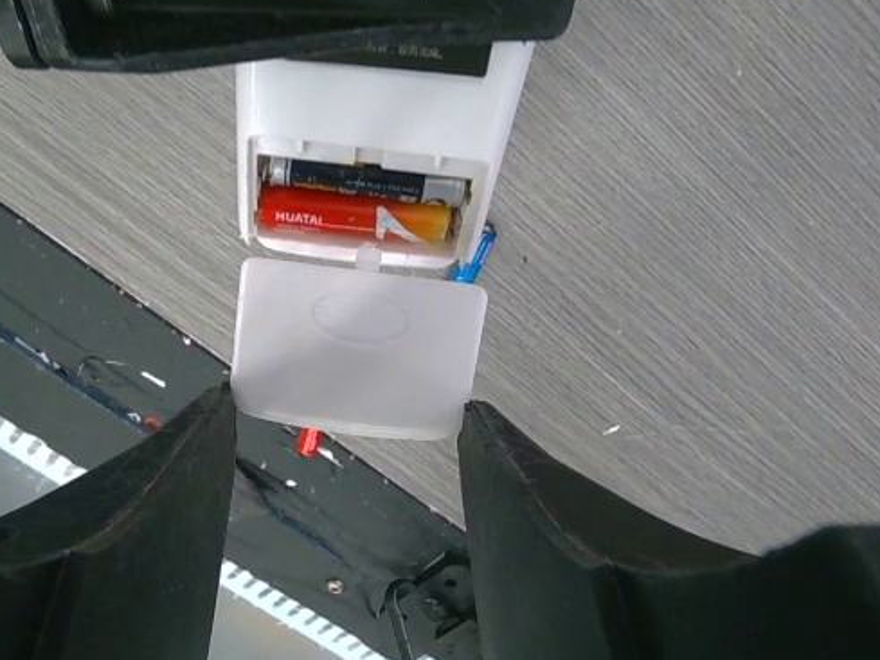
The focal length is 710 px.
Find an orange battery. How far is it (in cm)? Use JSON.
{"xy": [312, 211], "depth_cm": 15.3}
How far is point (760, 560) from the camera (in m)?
0.042
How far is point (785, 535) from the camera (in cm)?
35.6
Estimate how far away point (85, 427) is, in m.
0.358
